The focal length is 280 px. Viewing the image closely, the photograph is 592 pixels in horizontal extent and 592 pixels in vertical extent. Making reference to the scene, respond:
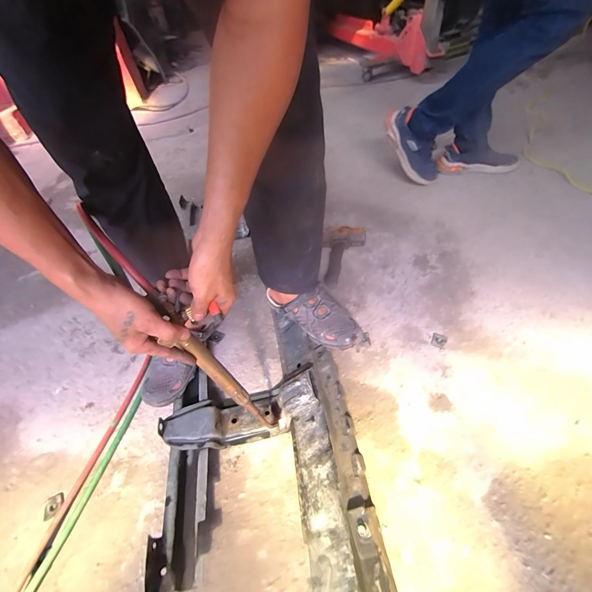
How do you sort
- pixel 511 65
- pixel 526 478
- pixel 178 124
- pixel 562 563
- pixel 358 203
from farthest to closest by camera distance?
pixel 178 124 → pixel 358 203 → pixel 511 65 → pixel 526 478 → pixel 562 563

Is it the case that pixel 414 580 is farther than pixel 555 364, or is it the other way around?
pixel 555 364

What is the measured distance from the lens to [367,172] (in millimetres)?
1281

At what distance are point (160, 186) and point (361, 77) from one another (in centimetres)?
204.7

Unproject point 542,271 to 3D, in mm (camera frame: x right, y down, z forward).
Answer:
(699, -70, 805)

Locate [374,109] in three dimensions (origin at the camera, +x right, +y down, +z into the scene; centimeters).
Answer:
(53.1, -125.2, 191.3)

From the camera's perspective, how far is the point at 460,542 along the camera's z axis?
18.40 inches

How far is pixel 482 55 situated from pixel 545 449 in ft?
3.314

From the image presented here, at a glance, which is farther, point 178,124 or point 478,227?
point 178,124

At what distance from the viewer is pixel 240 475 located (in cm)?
55.4

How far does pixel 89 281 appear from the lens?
1.049ft

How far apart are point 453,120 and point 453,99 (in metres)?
0.062

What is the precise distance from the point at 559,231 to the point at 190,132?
183.2cm

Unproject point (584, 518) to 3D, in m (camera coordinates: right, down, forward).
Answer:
(0.479, 0.370, 0.472)

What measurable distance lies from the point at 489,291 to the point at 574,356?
0.221m

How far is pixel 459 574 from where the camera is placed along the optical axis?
0.445m

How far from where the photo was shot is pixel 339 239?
0.911 m

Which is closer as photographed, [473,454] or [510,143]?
[473,454]

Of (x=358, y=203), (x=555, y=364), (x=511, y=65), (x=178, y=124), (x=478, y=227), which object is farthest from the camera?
(x=178, y=124)

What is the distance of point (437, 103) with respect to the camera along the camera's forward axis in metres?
0.930

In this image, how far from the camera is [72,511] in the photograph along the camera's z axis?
1.717 feet

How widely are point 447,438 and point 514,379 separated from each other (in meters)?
0.215

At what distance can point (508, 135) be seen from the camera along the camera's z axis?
1343 millimetres
